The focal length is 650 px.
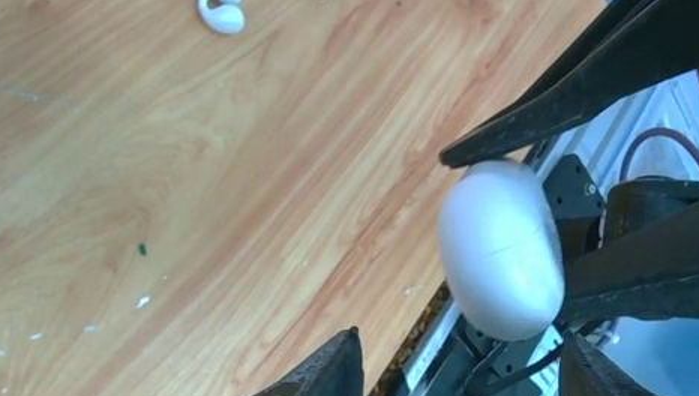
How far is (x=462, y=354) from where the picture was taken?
1.447ft

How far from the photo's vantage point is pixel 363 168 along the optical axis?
1.363ft

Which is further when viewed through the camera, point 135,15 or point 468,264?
point 135,15

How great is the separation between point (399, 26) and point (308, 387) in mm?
375

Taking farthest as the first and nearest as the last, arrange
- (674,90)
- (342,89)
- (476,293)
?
1. (674,90)
2. (342,89)
3. (476,293)

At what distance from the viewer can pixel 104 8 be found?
342mm

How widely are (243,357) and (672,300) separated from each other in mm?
255

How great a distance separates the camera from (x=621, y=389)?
98mm

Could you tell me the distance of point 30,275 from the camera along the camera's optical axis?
306 millimetres

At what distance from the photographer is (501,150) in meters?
0.162

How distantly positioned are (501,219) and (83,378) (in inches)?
9.62

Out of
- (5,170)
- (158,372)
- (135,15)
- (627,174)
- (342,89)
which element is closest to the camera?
(5,170)

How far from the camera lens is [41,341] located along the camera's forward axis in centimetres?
30.5

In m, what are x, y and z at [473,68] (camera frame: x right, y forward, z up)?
(0.093, 0.483, 0.095)

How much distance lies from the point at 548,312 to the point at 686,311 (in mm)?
38

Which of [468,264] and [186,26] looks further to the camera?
[186,26]

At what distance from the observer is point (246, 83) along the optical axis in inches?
14.89

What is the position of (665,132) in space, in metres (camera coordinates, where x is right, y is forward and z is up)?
(0.319, 0.622, 0.068)

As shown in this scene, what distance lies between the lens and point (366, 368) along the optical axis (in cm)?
39.6

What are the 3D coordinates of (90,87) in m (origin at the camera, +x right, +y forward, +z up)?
(-0.117, 0.333, 0.050)

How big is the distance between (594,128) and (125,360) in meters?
0.426

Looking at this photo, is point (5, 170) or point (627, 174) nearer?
point (5, 170)

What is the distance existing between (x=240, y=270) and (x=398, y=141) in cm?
13.8
